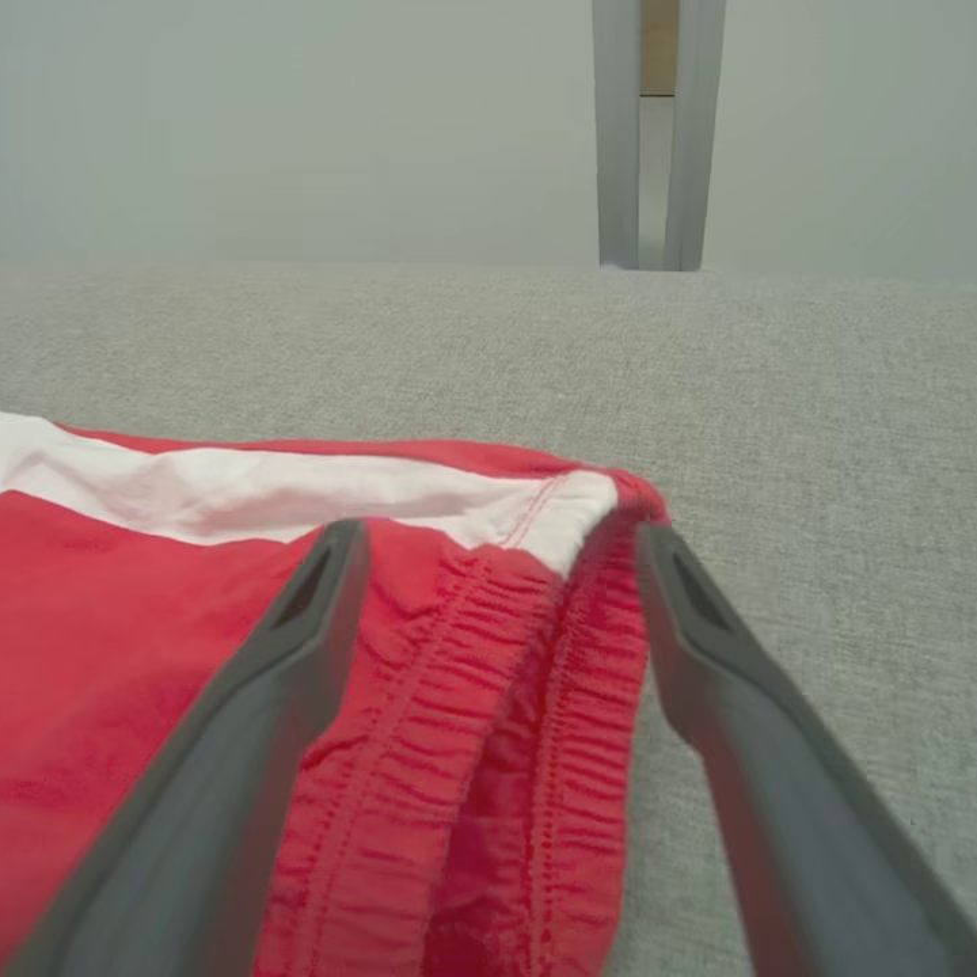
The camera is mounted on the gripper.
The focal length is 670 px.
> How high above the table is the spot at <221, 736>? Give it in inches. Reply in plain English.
Its height is 3.1 inches.
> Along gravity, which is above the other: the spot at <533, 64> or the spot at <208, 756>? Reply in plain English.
The spot at <208, 756> is higher.
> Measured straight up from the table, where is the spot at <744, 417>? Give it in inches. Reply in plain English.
It's 0.0 inches up.
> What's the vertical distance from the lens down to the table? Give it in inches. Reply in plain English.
The camera is at 5.5 inches.
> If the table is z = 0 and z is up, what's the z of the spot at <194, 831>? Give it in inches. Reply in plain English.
Its height is 3.1 inches.
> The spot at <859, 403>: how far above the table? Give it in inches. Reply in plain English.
Its height is 0.0 inches.
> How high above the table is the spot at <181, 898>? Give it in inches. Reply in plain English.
It's 3.2 inches up.
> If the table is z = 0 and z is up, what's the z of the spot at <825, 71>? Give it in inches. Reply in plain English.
It's 0.8 inches up.
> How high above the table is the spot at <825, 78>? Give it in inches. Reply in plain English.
Its height is 0.6 inches.
